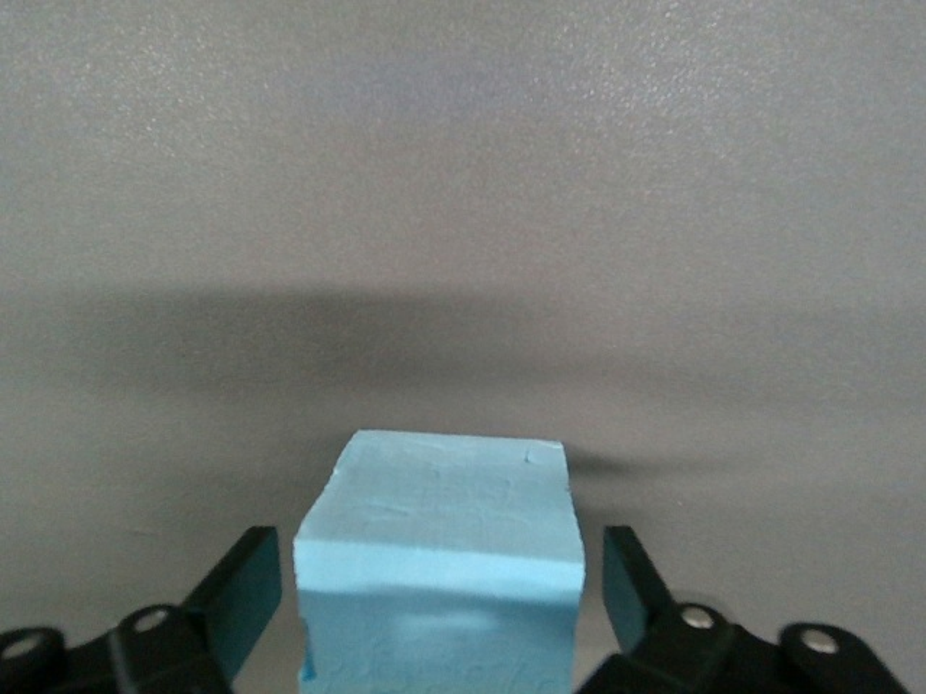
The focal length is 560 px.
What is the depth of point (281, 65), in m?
0.146
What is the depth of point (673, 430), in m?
0.167
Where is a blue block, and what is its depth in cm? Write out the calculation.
Position in the image: (439, 548)
Opposite edges: (295, 562), (583, 562)
Size in pixels = 583 - 295 = 288 px
Real size: about 5.9 cm
Depth = focal length * real size / size in pixels = 560 * 5.9 / 288 = 11.5 cm
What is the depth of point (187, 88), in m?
0.148
